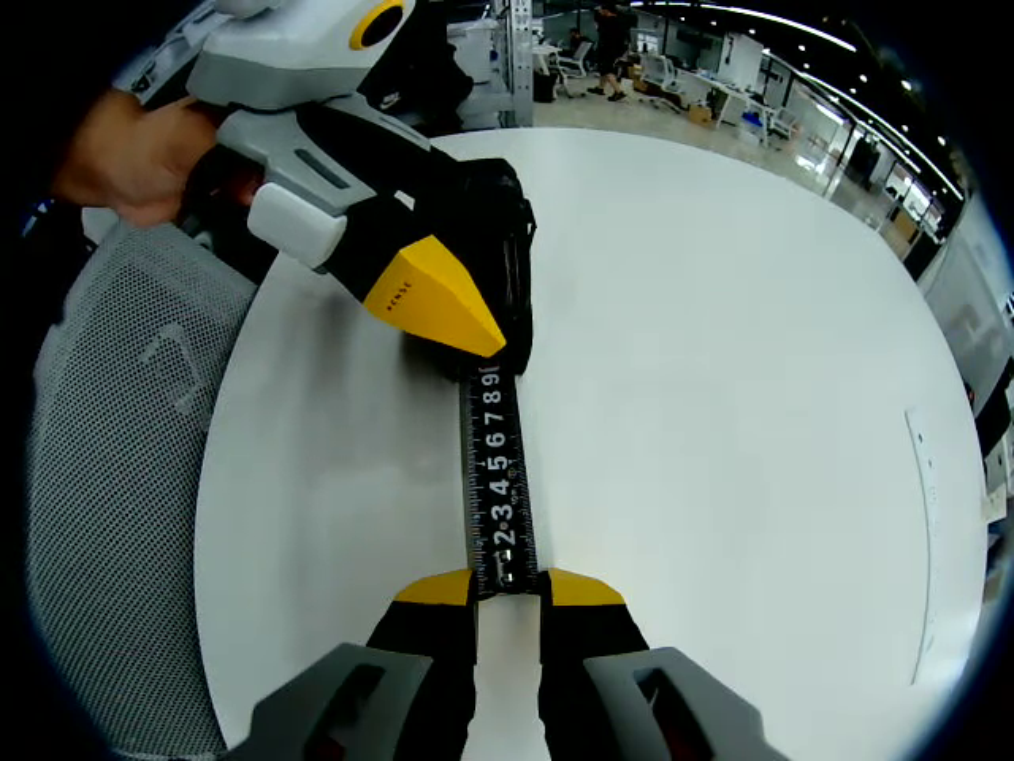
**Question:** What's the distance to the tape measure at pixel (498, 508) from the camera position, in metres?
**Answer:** Close to 0.115 m.

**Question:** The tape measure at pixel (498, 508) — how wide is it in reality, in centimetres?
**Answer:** Something like 2.2 cm.

